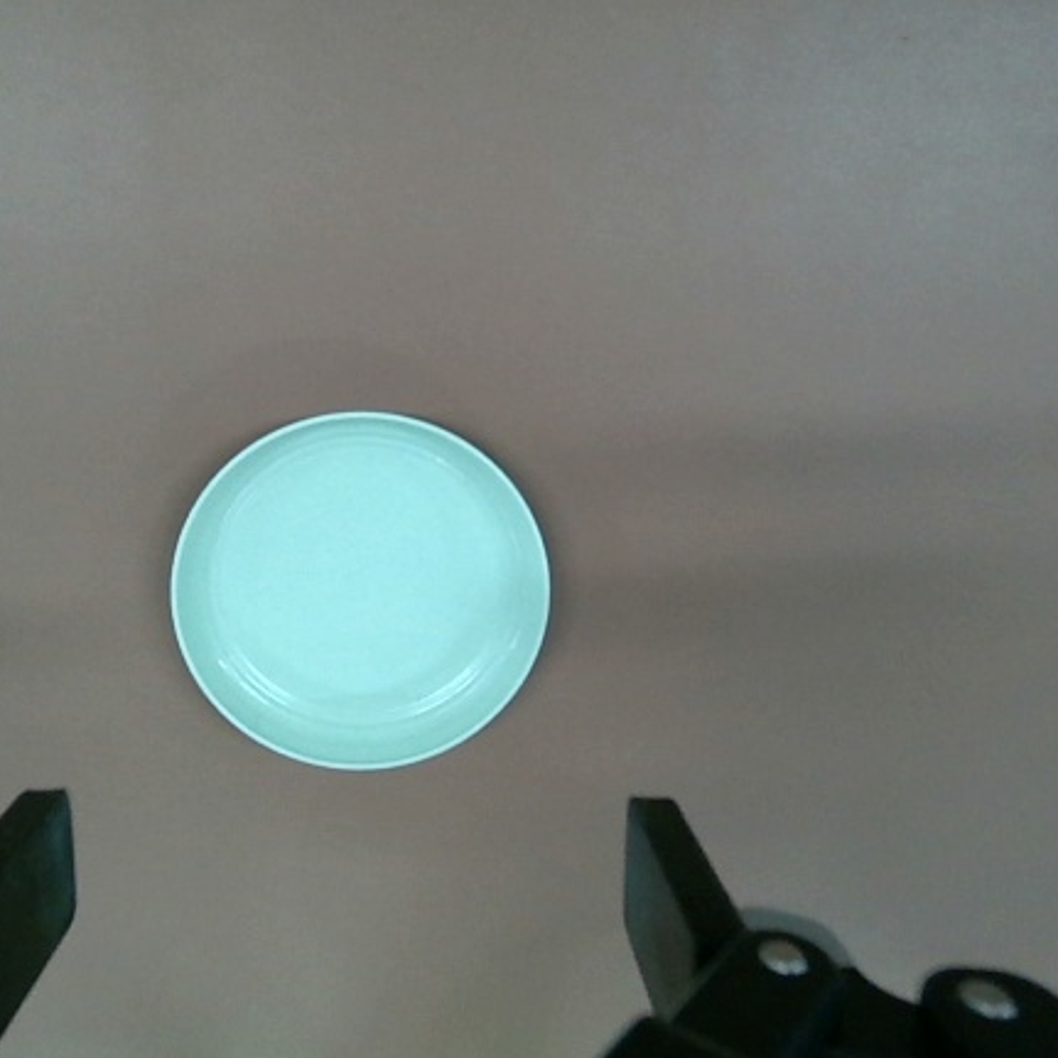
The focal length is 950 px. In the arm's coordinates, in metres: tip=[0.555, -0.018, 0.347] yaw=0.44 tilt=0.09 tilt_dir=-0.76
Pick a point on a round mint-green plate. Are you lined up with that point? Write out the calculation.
Round mint-green plate: at (362, 580)
Spot straight below the gripper: (372, 458)
Offset right in the picture ≈ -0.007 m
Offset up in the picture ≈ -0.069 m
Picture right, in the arm's axes = (cos(yaw), sin(yaw)) = (cos(0.44), sin(0.44)) = (0.905, 0.426)
Picture up, in the arm's axes = (-sin(yaw), cos(yaw)) = (-0.426, 0.905)
Move = offset right × picture right + offset up × picture up = -0.007 × (0.905, 0.426) + (-0.069) × (-0.426, 0.905) = (0.023, -0.065) m
Goal = tip + move = (0.555, -0.018) + (0.023, -0.065) = (0.578, -0.083) m
Distance to move = √(0.023² + (-0.065)²) = 0.069 m
Lined up (within 0.02 m)? 0.069 ≥ 0.02, so no
